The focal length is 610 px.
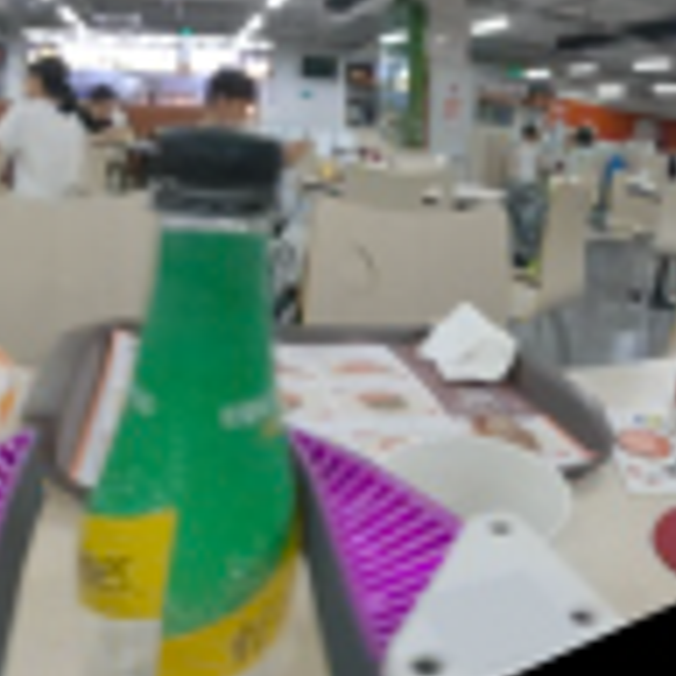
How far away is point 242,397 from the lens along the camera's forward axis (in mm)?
141

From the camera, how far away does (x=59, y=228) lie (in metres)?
0.711

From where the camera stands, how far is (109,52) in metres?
6.416

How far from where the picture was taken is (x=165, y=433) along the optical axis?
0.137m

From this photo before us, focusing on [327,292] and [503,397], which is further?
[327,292]

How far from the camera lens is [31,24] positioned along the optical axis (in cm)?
600.3

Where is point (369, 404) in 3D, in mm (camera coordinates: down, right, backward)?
(58, 29, -529)

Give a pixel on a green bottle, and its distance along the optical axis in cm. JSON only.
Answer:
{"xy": [193, 411], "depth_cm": 13.7}

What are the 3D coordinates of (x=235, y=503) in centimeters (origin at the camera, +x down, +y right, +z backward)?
(4.0, -2.2, -14.2)

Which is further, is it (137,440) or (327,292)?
(327,292)

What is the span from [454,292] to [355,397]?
0.409m

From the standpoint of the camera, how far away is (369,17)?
7376mm

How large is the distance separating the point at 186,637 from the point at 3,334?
0.672 meters

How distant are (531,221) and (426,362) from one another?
7.805 ft

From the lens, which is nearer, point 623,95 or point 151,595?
point 151,595

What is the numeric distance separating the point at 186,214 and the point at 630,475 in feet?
1.458

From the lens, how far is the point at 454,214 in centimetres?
90.4

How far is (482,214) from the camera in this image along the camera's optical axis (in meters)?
0.929
